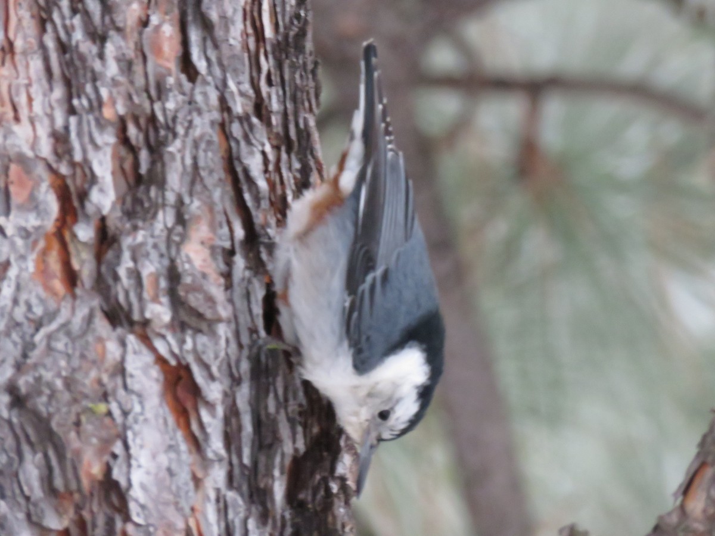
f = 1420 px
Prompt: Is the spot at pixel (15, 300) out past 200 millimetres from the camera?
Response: Yes

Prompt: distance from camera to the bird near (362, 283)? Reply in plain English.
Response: 407 millimetres, roughly.

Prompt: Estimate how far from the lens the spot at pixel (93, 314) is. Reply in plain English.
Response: The depth is 359 millimetres.

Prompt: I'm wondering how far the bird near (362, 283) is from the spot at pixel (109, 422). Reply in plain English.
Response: About 88 millimetres, straight-line.

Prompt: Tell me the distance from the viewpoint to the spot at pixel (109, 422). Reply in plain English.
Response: The camera is 356 millimetres from the spot at pixel (109, 422).

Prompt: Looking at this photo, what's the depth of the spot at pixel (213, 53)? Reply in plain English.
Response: Looks like 373 millimetres.

